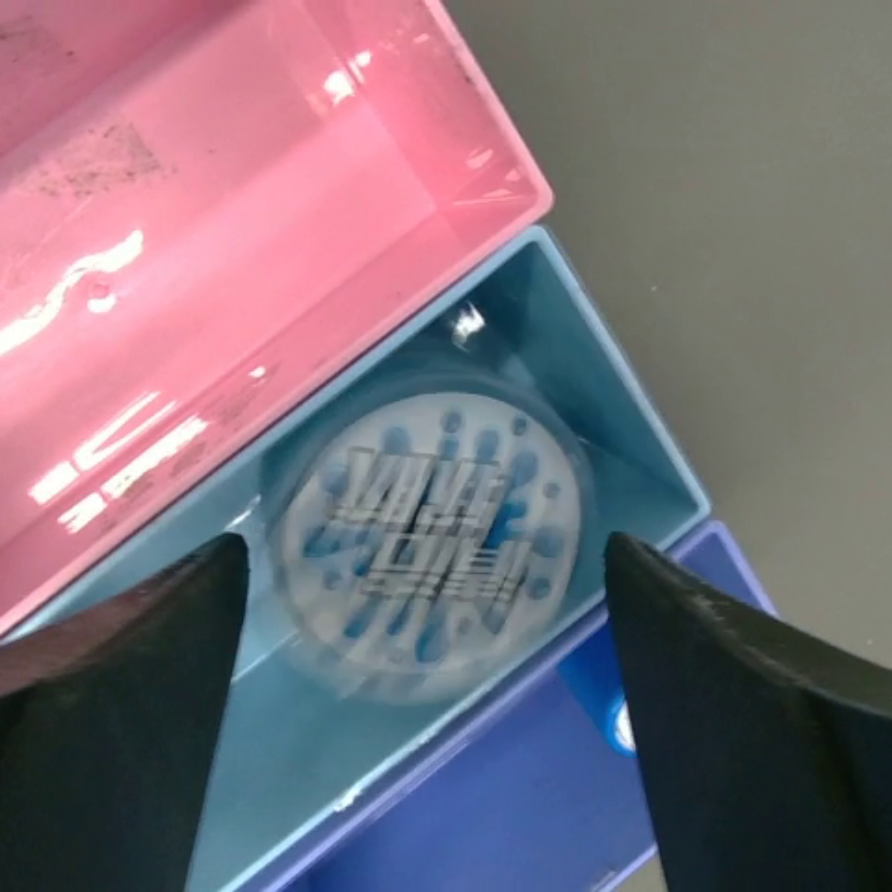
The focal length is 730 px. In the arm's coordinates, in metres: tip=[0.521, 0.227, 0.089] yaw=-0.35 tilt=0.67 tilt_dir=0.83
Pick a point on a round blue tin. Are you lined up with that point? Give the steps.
Round blue tin: pixel (422, 539)
Where the gripper would land if it went straight down: (425, 551)
Offset right in the picture ≈ -0.003 m
Offset up in the picture ≈ 0.006 m
Picture right, in the arm's axes = (cos(yaw), sin(yaw)) = (cos(-0.35), sin(-0.35)) = (0.939, -0.343)
Picture up, in the arm's axes = (-sin(yaw), cos(yaw)) = (0.343, 0.939)
Move = offset right * picture right + offset up * picture up = -0.003 * (0.939, -0.343) + 0.006 * (0.343, 0.939) = (-0.001, 0.007) m
New position = tip + move = (0.521, 0.227) + (-0.001, 0.007) = (0.520, 0.234) m
Length of the move = sqrt((-0.001)^2 + 0.007^2) = 0.007 m
Lined up (within 0.02 m)? 0.007 < 0.02, so yes
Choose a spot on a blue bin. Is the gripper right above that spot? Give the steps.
Blue bin: pixel (630, 446)
Where the gripper would land if it went straight down: (425, 551)
Offset right in the picture ≈ 0.049 m
Offset up in the picture ≈ 0.018 m
Picture right, in the arm's axes = (cos(yaw), sin(yaw)) = (cos(-0.35), sin(-0.35)) = (0.939, -0.343)
Picture up, in the arm's axes = (-sin(yaw), cos(yaw)) = (0.343, 0.939)
Move = offset right * picture right + offset up * picture up = 0.049 * (0.939, -0.343) + 0.018 * (0.343, 0.939) = (0.052, 0.000) m
New position = tip + move = (0.521, 0.227) + (0.052, 0.000) = (0.573, 0.227) m
Length of the move = sqrt(0.052^2 + 0.000^2) = 0.052 m
Lined up (within 0.02 m)? 0.052 >= 0.02, so no
